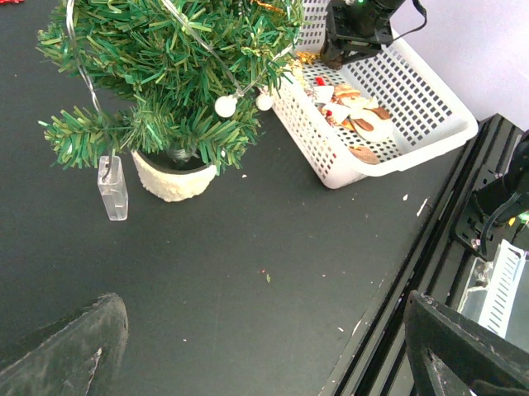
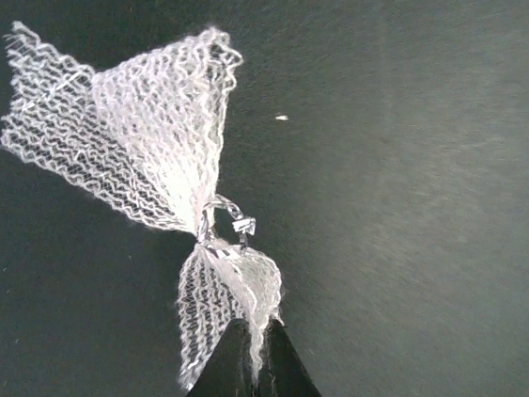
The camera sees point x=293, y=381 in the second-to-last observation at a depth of 32.1 cm.
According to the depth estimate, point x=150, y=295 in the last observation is 11.1 cm from the camera.
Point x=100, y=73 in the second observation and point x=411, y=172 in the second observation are 9.0 cm apart.
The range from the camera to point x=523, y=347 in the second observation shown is 11.4 cm.
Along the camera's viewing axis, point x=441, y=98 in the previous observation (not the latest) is 49.1 cm out.
